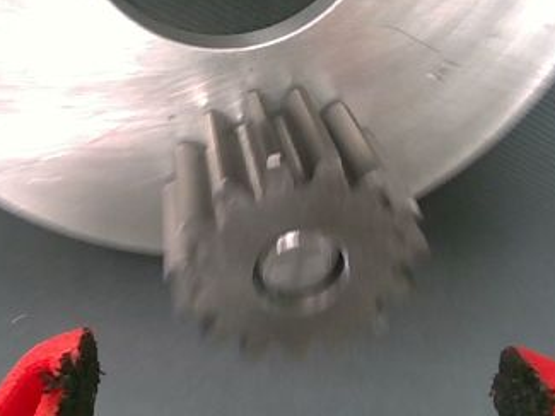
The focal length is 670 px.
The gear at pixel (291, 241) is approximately 3.4 cm in width.
